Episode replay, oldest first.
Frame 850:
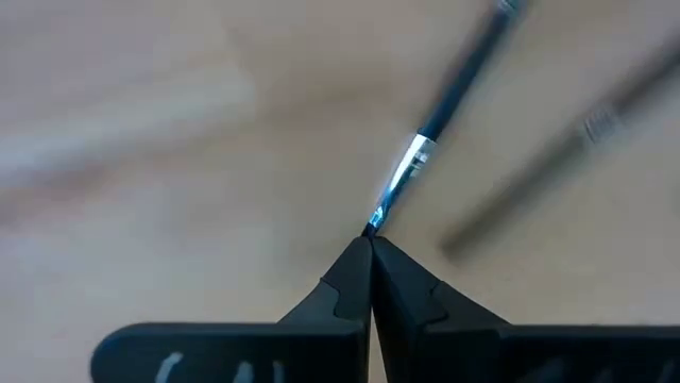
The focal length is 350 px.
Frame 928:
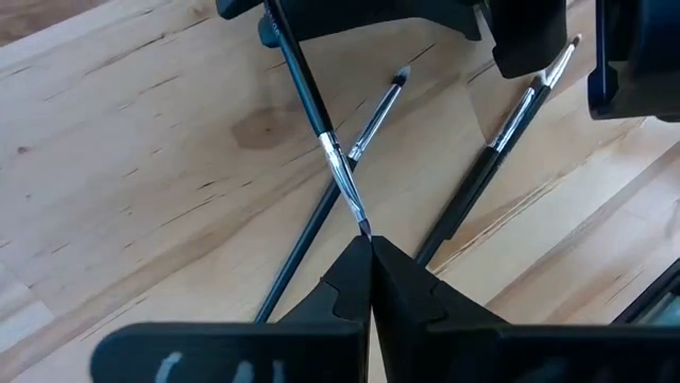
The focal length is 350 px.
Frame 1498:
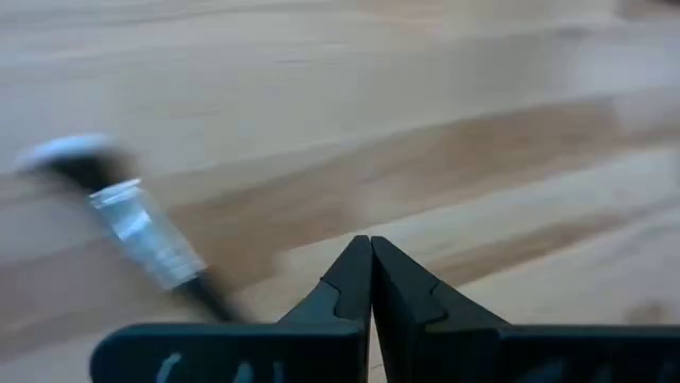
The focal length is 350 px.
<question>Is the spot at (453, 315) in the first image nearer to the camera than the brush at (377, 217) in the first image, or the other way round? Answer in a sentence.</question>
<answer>The spot at (453, 315) in the first image is closer.</answer>
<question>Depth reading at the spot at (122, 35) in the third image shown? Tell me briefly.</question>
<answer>Approximately 14.0cm.</answer>
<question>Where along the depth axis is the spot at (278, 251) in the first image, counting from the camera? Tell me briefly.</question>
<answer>10.7cm from the camera.</answer>
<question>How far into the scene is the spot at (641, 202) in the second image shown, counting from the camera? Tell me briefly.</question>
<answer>Somewhere near 24.9cm.</answer>
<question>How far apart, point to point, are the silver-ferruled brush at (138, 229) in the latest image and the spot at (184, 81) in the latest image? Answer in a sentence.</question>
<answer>It's about 6.5cm.</answer>
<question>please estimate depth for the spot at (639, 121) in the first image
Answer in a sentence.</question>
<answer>It's roughly 10.1cm from the lens.</answer>
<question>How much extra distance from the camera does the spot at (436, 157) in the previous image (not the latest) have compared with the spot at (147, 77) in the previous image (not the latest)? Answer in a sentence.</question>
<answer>The spot at (436, 157) in the previous image (not the latest) is 5.1cm farther back.</answer>
